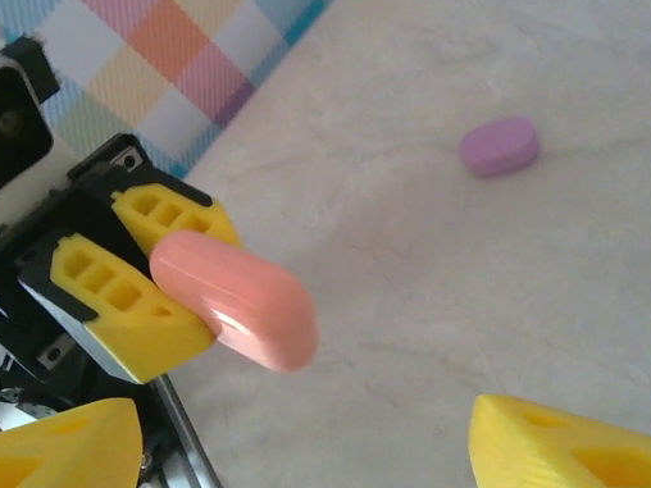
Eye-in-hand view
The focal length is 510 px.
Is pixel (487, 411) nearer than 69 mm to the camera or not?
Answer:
no
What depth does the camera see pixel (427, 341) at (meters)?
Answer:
0.383 m
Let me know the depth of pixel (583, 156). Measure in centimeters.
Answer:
38.6 cm
